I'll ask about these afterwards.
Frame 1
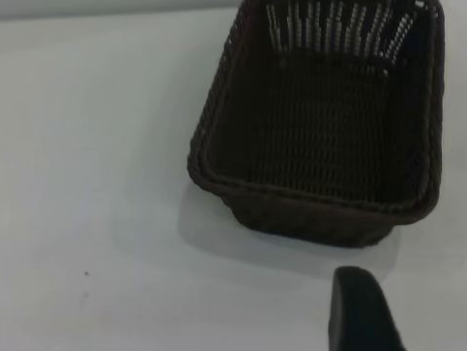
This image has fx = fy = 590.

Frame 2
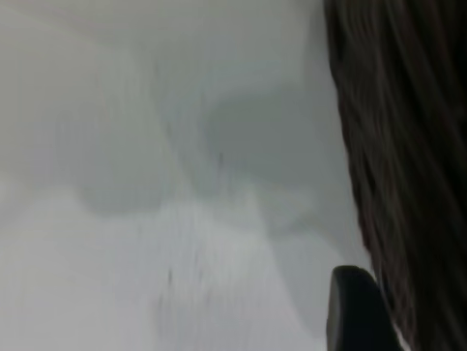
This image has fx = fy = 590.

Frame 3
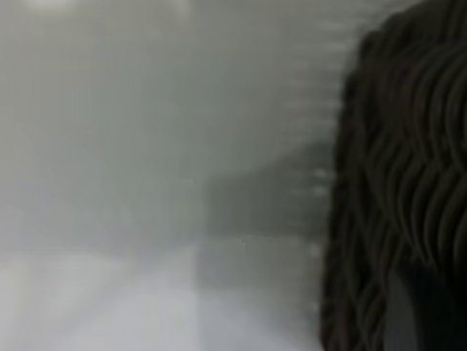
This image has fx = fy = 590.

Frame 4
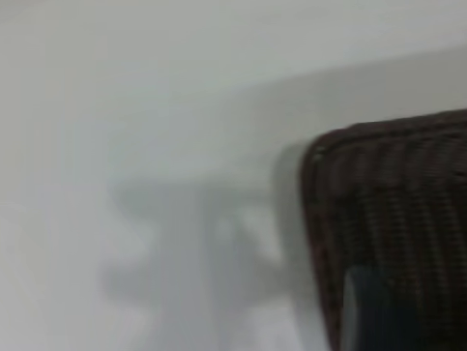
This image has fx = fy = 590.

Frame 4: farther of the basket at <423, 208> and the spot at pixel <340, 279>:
The basket at <423, 208>
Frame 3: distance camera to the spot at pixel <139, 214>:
18.9 cm
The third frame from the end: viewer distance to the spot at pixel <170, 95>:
18.4 cm
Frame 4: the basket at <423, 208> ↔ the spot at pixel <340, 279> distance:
13.0 cm
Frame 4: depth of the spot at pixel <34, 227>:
50.7 cm
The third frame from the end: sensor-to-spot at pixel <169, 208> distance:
19.9 cm
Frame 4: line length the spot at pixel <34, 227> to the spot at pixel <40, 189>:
3.3 cm
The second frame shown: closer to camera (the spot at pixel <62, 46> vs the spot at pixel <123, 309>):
The spot at pixel <62, 46>
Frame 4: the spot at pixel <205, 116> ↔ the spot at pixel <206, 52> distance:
5.8 cm
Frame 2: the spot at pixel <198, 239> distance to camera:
20.8 cm
